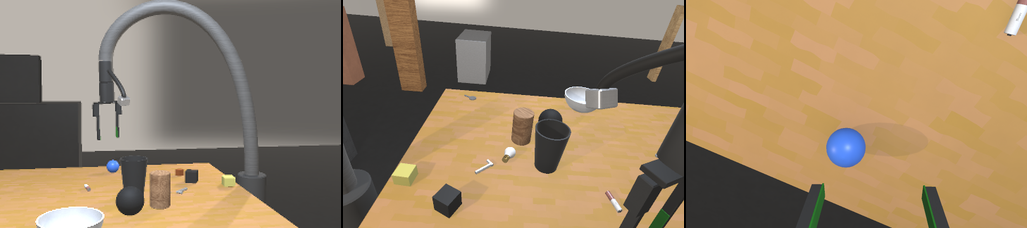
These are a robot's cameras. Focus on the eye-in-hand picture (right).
Query: Are my finger tips less than 4 centimeters off from the ball? Answer yes or no.
Result: no
Query: Are my finger tips less than 40 centimeters off from the battery? Answer yes or no.
Result: yes
